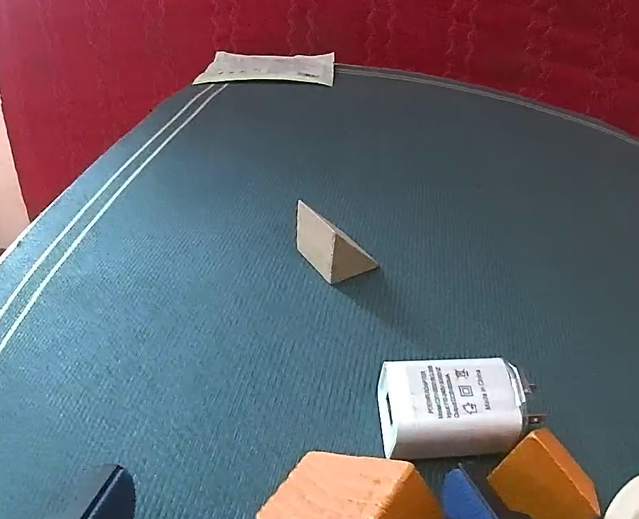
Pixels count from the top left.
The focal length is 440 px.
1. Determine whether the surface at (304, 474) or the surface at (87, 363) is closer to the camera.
The surface at (304, 474)
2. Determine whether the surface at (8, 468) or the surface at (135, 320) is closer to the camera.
The surface at (8, 468)
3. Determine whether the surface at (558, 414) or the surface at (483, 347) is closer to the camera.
The surface at (558, 414)
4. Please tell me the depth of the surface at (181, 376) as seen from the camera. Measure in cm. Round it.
Approx. 15 cm
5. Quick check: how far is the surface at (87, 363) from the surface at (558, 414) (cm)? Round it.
Approx. 18 cm
